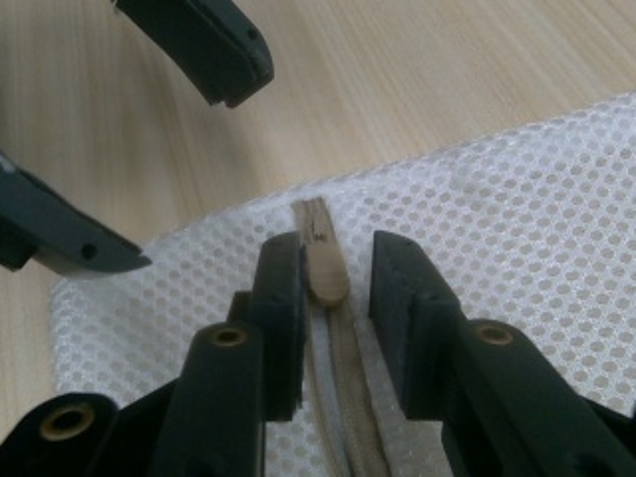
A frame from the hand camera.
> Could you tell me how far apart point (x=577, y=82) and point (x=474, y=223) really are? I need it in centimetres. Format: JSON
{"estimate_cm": 5.6}
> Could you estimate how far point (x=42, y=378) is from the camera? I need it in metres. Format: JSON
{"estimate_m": 0.121}
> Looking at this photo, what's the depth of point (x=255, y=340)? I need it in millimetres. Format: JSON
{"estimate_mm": 67}
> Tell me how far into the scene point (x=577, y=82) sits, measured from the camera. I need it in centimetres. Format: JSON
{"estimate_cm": 13.2}
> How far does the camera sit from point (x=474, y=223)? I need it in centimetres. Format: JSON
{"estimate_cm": 12.0}
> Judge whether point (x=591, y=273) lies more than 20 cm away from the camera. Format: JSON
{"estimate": false}
